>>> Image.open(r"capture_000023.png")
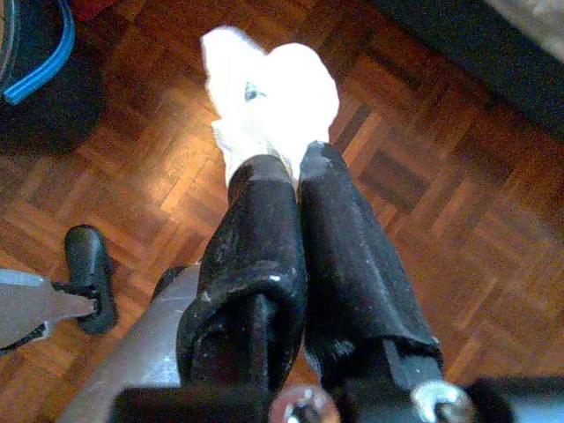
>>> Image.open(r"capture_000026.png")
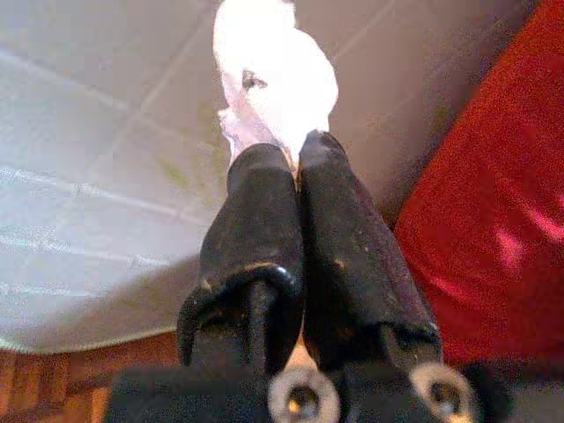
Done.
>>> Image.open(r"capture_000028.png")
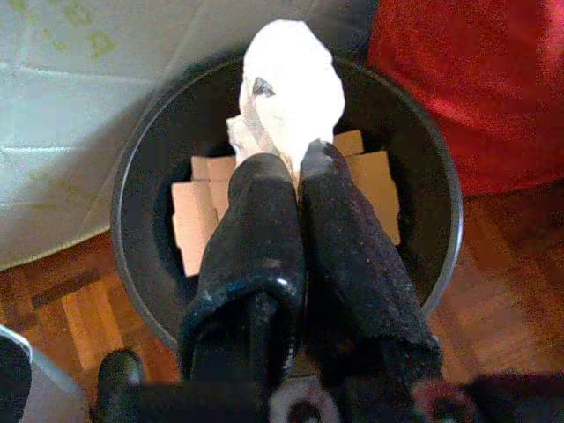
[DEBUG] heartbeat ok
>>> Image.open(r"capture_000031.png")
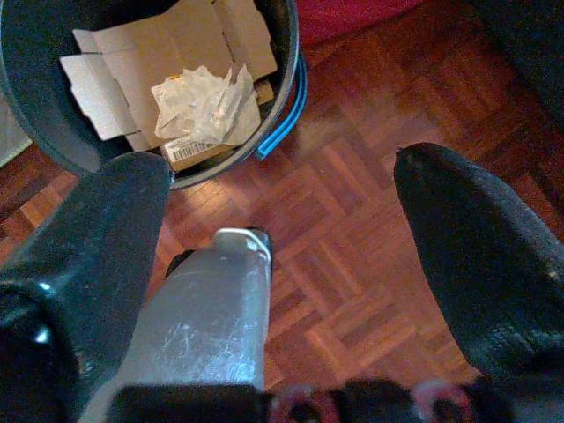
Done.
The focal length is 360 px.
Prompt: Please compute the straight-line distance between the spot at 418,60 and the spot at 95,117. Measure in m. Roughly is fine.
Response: Around 0.50 metres

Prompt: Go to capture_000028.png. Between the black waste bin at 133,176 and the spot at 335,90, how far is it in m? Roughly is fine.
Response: Around 0.23 metres

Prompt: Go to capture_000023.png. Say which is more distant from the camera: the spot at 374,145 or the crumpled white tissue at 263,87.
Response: The spot at 374,145

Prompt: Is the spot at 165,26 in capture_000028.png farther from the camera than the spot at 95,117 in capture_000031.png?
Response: No

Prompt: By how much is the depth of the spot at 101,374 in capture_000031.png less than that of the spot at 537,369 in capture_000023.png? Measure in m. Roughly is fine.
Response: 0.69 metres

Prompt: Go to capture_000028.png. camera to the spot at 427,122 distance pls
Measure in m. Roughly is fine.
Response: Around 0.31 metres

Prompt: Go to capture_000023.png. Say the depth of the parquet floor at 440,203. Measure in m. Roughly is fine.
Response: Around 0.72 metres

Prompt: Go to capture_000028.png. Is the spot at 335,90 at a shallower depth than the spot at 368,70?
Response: Yes

